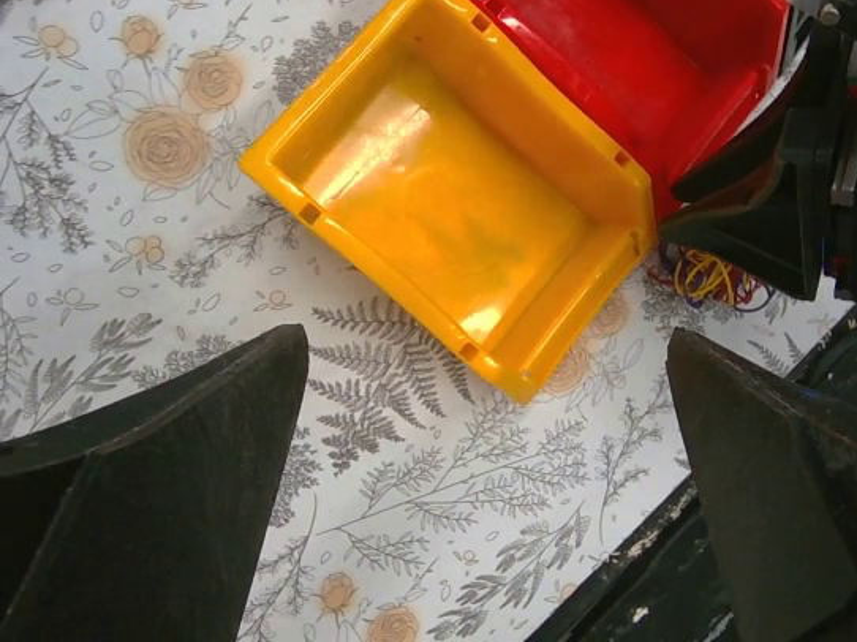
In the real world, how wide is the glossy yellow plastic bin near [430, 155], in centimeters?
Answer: Probably around 12 cm.
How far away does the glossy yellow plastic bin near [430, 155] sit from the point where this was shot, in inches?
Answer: Approximately 13 in.
